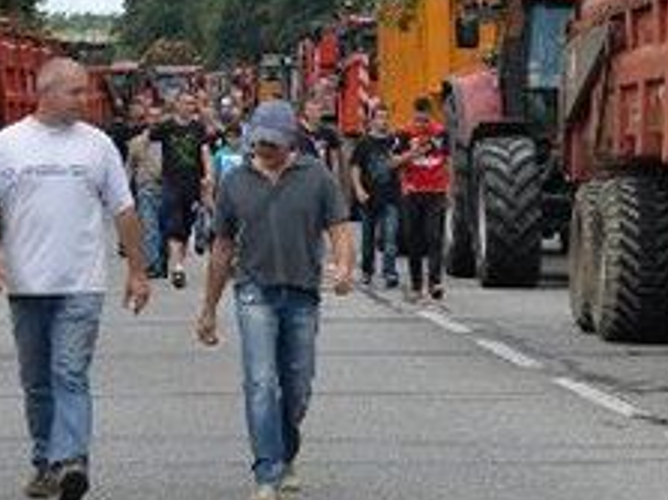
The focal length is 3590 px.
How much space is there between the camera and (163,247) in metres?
33.7

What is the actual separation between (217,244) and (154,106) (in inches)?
808

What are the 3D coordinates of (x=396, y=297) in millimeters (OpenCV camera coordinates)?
(523, 399, 29875)

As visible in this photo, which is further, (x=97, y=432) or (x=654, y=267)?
(x=654, y=267)

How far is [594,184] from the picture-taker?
78.2 feet

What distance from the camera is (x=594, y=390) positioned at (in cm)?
1920

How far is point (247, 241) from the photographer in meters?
14.1

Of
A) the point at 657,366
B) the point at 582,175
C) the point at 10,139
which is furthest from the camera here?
the point at 582,175

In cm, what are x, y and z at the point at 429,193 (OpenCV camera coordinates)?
(78, -46, 2918)

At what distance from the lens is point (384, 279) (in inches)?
1244

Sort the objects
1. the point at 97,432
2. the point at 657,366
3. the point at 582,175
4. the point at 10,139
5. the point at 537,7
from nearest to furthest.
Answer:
1. the point at 10,139
2. the point at 97,432
3. the point at 657,366
4. the point at 582,175
5. the point at 537,7

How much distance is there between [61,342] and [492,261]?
55.9ft

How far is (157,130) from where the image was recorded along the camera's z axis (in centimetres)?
3225

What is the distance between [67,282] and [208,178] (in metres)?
19.6

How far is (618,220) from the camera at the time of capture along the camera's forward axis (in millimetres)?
22807

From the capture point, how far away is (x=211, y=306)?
14.6 meters

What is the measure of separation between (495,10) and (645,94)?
989cm

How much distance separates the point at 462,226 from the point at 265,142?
18.4 m

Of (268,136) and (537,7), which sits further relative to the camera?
(537,7)

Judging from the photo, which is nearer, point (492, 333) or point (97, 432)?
point (97, 432)

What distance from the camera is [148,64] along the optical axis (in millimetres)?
62806

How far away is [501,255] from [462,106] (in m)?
1.95

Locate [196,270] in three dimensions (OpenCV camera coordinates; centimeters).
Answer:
(-138, 21, 3579)
